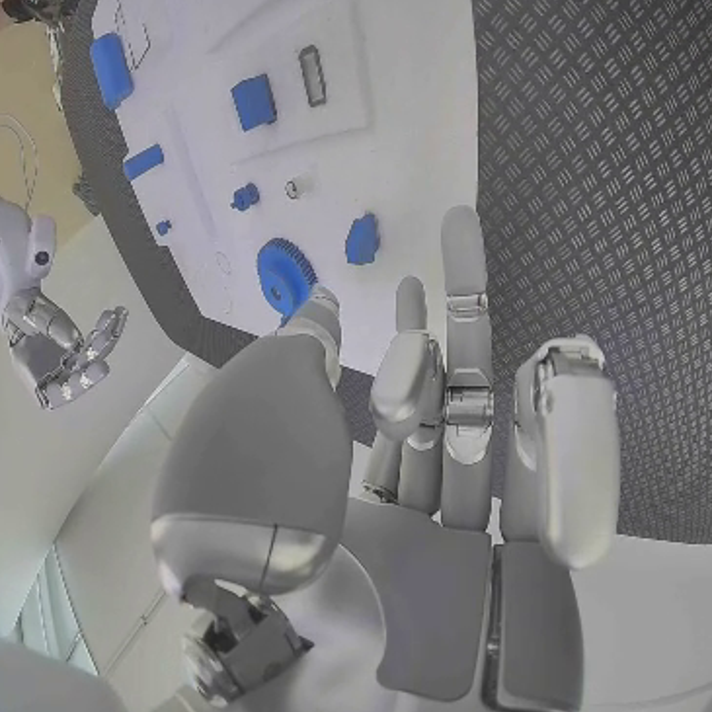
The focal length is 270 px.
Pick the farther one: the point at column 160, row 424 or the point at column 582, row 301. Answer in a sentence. Seen from the camera, of the point at column 160, row 424 and the point at column 582, row 301 the further one is the point at column 160, row 424.
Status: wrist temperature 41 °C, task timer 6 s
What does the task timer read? 6 s
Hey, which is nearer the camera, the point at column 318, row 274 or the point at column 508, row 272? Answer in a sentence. Of the point at column 318, row 274 and the point at column 508, row 272, nearest the camera position is the point at column 508, row 272.
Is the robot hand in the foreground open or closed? Open, with fingers extended
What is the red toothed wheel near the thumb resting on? The toothed wheel near the thumb is blue, not red, and it is resting on a white surface.
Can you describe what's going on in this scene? A grey robotic hand reaches over a white work surface where several blue parts are spread out, along with a grey rectangular frame. A second robotic hand is visible at the left, and a dark textured surface fills the right side.
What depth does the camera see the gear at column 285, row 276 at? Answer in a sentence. In this image, the depth of the gear at column 285, row 276 is roughly 19.8 cm.
